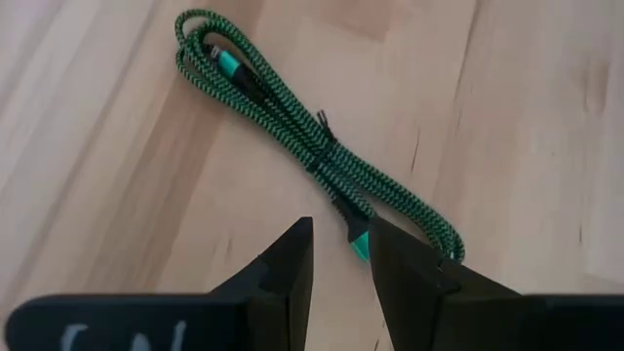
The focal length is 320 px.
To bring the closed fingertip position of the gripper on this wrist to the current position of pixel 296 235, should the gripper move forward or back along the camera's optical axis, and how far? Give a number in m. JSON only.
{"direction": "back", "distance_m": 0.021}

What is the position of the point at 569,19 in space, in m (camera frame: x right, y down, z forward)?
(0.158, -0.098, 0.193)

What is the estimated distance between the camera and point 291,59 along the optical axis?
0.16 m

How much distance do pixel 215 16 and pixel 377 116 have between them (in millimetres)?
92

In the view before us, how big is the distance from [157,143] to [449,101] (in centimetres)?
15.0

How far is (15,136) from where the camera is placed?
136mm

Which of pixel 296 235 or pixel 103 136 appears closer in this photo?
pixel 296 235

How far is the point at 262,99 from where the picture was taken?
148mm

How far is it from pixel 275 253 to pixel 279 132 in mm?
79

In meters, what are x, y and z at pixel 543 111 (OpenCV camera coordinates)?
(0.131, -0.038, 0.179)

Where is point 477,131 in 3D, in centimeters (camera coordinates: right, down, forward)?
(8.8, -2.6, 17.0)

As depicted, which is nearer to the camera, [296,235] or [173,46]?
[296,235]

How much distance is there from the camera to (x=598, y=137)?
0.18m

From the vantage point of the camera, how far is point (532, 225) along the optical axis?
16.6 cm

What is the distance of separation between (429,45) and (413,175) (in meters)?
0.07

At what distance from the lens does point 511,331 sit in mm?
42

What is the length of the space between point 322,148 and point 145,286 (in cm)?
9.7

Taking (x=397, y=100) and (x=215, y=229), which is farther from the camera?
(x=397, y=100)

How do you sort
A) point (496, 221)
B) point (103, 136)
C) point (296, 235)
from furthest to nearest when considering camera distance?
point (496, 221) → point (103, 136) → point (296, 235)

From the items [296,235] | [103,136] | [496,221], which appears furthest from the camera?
[496,221]

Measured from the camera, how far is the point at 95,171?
0.455 ft

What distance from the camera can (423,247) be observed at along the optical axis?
0.268ft

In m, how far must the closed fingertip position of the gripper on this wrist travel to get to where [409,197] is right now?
0.05

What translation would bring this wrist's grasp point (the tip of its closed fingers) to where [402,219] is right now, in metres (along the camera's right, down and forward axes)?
(0.032, 0.001, 0.044)

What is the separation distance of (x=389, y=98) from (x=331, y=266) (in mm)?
91

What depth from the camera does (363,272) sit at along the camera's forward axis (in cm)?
14.8

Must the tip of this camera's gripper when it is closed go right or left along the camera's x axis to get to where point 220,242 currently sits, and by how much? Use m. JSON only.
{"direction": "left", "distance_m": 0.052}
